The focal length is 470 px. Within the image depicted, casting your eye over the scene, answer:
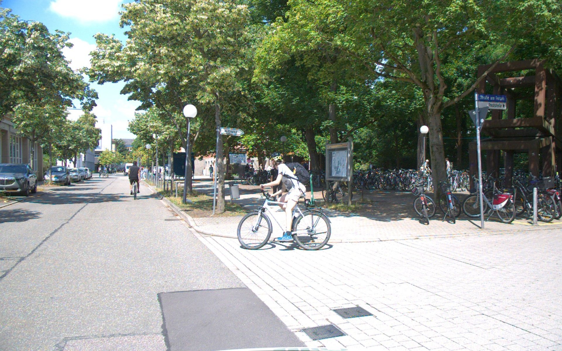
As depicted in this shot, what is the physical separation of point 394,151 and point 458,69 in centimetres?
1164

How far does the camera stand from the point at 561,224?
10.7m

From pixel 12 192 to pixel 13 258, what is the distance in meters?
18.8

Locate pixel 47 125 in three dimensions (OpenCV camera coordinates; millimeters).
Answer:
(-15345, -2891, 30459)

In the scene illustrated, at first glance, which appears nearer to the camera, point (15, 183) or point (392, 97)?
point (392, 97)

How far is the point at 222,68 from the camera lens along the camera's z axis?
13208 mm

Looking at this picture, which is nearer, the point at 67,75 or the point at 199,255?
the point at 199,255

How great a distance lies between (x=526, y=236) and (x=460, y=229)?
1403mm

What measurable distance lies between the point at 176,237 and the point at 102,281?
4.28 m

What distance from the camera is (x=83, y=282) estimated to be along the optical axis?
6399 mm

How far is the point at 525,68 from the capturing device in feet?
53.8

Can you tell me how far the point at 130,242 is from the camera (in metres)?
9.82

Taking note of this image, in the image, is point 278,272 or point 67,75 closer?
point 278,272

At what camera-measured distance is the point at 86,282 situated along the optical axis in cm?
625

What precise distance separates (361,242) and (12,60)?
50.6ft

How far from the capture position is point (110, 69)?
2031 centimetres

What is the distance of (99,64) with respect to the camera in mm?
21119

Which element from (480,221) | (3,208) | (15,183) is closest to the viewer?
(480,221)

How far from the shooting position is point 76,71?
2111cm

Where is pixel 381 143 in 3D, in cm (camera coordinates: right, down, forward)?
(1057, -309, 5210)

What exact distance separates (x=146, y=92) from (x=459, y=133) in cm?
2978

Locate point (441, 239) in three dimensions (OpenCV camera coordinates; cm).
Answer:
(302, 124, 917)

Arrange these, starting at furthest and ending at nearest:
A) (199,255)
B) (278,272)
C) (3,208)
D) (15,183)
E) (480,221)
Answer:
(15,183), (3,208), (480,221), (199,255), (278,272)
